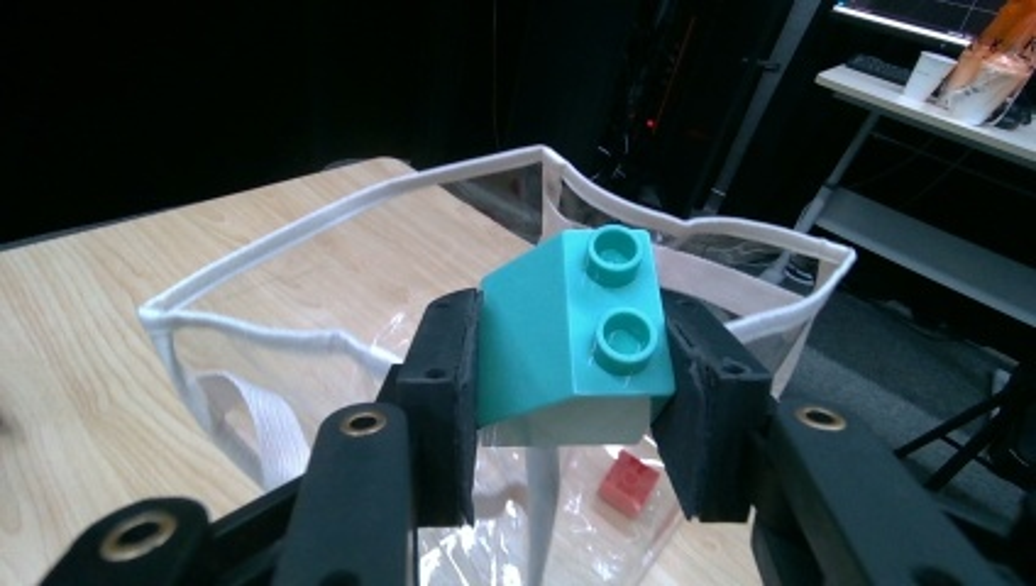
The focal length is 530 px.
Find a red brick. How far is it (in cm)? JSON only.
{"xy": [631, 482], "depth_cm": 36.3}
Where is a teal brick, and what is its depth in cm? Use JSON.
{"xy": [572, 338], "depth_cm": 7.8}
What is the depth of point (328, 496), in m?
0.05
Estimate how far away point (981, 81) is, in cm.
112.5
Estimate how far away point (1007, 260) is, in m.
1.52
